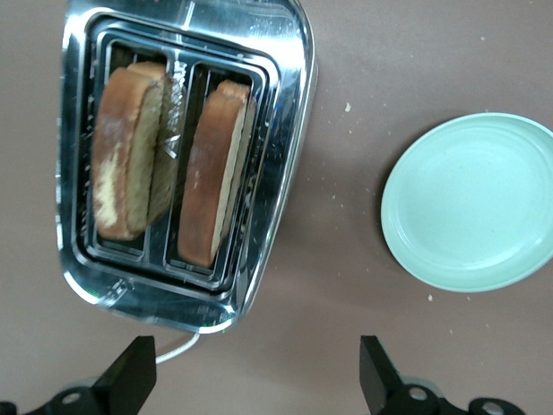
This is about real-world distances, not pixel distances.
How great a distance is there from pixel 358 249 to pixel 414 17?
0.255 meters

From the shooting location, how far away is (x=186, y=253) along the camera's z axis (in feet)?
0.656

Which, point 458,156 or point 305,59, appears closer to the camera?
point 305,59

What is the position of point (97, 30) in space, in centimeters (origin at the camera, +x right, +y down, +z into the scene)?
(-10.5, -10.3, 20.4)

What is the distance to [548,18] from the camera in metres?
0.329

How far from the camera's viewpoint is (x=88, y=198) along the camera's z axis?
23.6cm

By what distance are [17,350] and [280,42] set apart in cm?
61.4

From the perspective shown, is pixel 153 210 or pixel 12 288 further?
pixel 12 288

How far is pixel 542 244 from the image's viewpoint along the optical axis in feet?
1.229

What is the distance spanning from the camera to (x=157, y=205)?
232 millimetres

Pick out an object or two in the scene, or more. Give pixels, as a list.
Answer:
- chrome toaster (184,163)

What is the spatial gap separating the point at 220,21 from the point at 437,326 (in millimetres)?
429

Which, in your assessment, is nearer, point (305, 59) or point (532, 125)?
point (305, 59)

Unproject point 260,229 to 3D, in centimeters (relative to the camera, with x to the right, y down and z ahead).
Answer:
(-1.1, 1.4, 23.2)

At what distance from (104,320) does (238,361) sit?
20.3 centimetres

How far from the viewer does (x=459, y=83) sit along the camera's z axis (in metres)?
0.354

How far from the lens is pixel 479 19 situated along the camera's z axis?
1.102 feet

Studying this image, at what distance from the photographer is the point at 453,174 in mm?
374
